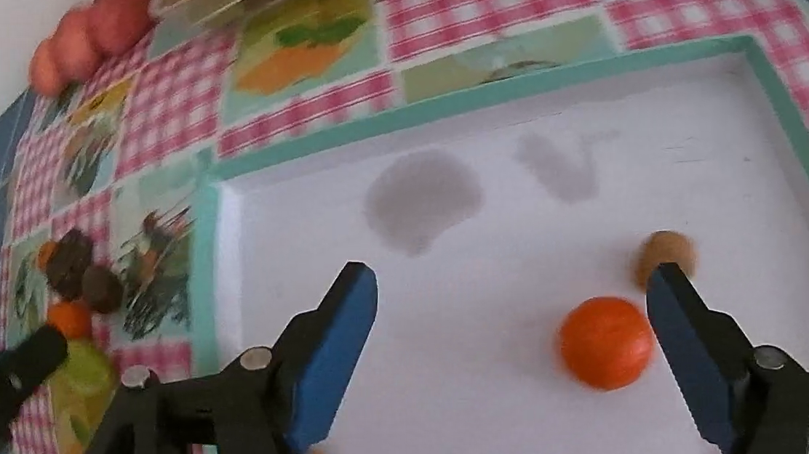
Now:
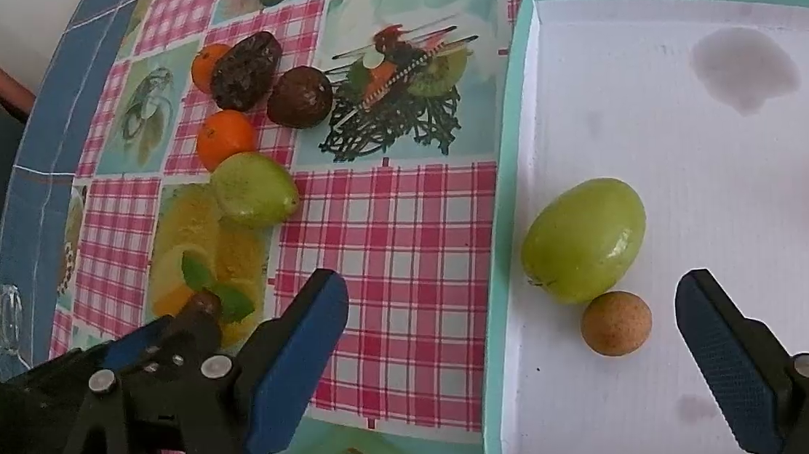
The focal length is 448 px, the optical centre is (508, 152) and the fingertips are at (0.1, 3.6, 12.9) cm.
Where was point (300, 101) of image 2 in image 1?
[97, 294]
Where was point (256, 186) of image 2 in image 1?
[83, 369]
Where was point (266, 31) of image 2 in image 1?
[78, 224]
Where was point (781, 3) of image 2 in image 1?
[450, 114]
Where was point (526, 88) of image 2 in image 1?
[220, 271]
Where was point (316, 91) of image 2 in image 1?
[107, 284]
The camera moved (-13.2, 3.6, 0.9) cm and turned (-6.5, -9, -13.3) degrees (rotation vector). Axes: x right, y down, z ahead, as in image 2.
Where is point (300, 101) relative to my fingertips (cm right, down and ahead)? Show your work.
Match in image 1: (97, 294)
Lens distortion: too large to triangulate
Depth by eye ≈ 21.6 cm
Right of the camera ≈ -11.0 cm
Down from the camera ≈ -2.7 cm
Offset = (right, down, depth) - fingertips = (-11.0, -2.7, 21.6) - (0.1, 3.6, 12.9) = (-11.1, -6.3, 8.7) cm
Is that point where the fingertips would close? no
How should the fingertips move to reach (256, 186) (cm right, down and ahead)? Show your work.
Match in image 1: (83, 369)
Lens distortion: too large to triangulate
Depth by eye ≈ 19.4 cm
Right of the camera ≈ -12.4 cm
Down from the camera ≈ 1.7 cm
Offset = (right, down, depth) - fingertips = (-12.4, 1.7, 19.4) - (0.1, 3.6, 12.9) = (-12.5, -1.9, 6.5) cm
Is that point where the fingertips would close? no
